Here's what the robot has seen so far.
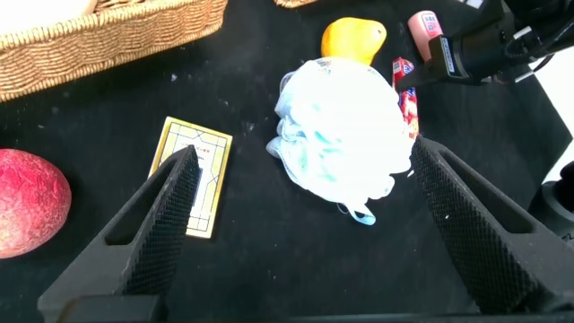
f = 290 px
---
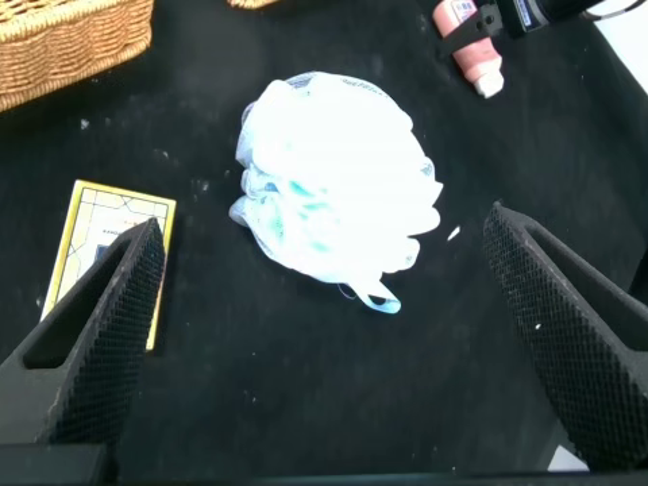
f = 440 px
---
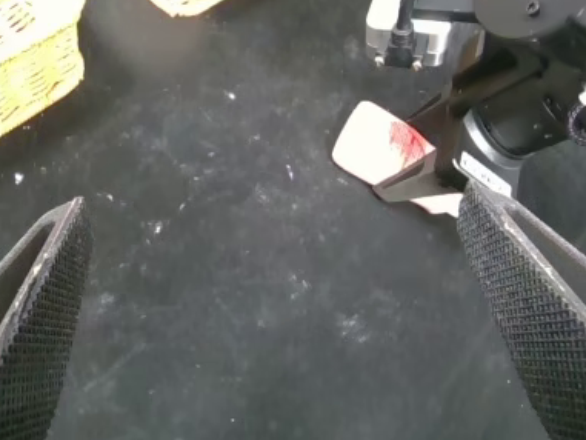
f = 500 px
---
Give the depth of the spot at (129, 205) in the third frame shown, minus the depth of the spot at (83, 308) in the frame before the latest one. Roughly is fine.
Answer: 22cm
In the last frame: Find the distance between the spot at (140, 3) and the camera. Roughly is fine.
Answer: 37cm
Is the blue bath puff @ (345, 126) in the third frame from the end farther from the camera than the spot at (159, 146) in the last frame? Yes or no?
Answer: no
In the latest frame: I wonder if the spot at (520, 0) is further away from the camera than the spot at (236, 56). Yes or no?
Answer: no
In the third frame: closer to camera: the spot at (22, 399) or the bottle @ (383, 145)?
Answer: the spot at (22, 399)
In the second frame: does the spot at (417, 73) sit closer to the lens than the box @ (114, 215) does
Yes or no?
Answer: no
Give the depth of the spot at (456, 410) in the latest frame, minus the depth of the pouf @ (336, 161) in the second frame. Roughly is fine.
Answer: 7cm
